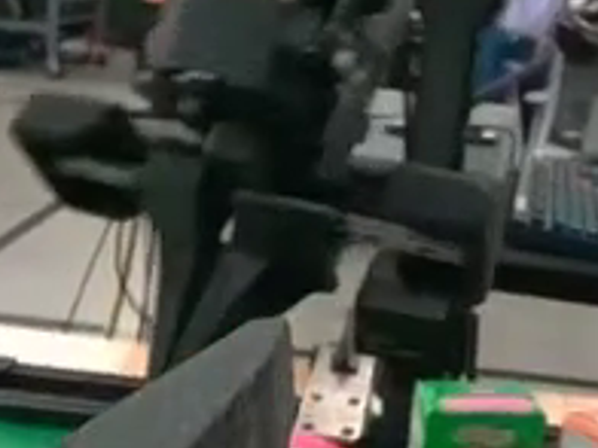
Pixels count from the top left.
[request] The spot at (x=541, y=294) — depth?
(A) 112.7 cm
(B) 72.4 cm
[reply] A
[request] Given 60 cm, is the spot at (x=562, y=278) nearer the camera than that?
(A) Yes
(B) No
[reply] B
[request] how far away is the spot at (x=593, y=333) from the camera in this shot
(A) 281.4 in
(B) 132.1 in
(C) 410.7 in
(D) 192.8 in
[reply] B
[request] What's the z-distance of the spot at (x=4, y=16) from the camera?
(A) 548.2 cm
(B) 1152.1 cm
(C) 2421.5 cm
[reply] A
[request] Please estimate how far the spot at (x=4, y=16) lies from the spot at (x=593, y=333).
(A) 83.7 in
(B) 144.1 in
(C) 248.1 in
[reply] B
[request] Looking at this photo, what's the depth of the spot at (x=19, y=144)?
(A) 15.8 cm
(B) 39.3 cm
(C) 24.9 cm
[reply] B
